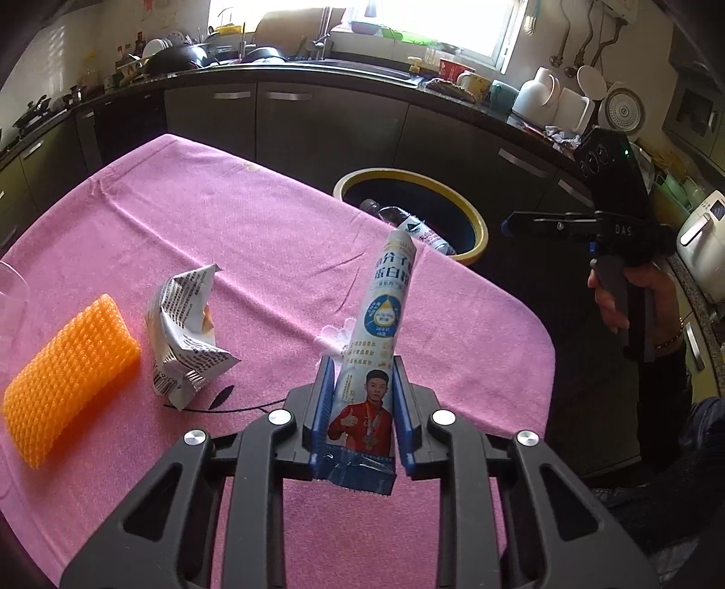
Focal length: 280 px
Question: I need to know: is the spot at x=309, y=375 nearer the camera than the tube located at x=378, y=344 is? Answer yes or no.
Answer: no

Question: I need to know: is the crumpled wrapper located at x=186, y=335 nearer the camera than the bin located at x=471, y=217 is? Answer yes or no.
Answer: yes

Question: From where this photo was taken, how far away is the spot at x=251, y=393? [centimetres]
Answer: about 14.4 centimetres

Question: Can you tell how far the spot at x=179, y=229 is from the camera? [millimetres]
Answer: about 212 millimetres

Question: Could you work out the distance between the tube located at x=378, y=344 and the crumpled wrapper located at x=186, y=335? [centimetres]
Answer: about 10.2 centimetres

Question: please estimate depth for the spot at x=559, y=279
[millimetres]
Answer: about 764 millimetres

